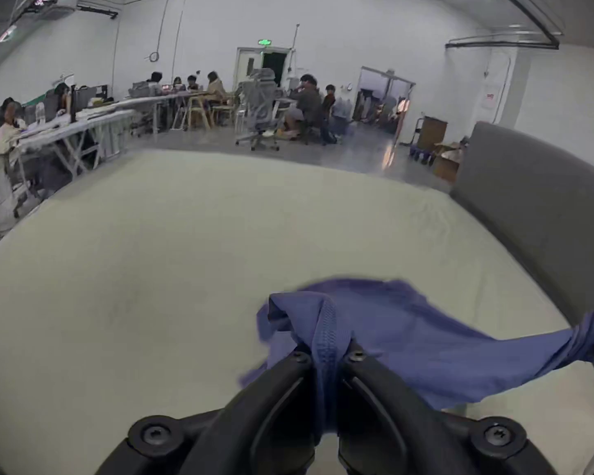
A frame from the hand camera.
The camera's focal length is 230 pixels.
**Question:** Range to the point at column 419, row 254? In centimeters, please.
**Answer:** 61.7 cm

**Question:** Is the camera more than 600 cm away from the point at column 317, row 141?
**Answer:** no

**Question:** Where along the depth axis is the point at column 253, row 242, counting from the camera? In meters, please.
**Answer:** 0.570 m

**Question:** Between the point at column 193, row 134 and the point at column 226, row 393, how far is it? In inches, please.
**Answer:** 172.6 in

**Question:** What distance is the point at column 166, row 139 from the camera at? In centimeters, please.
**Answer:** 330.4 cm

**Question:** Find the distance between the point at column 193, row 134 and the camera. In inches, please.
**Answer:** 145.8 in

